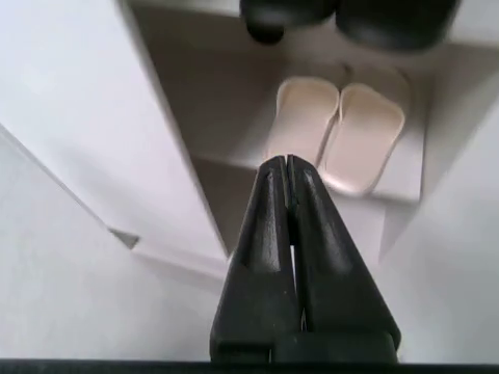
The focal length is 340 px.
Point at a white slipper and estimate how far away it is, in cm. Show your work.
Location: (366, 130)
Opposite edges: (331, 131), (391, 151)
Size in the image = sqrt((391 - 331)^2 + (151 - 131)^2) = 63 px
Real size: about 8.8 cm
Distance = focal length * real size / size in the image = 340 * 8.8 / 63 = 47.5 cm
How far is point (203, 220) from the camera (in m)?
0.551
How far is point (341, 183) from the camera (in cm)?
46.1
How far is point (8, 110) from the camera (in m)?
0.422
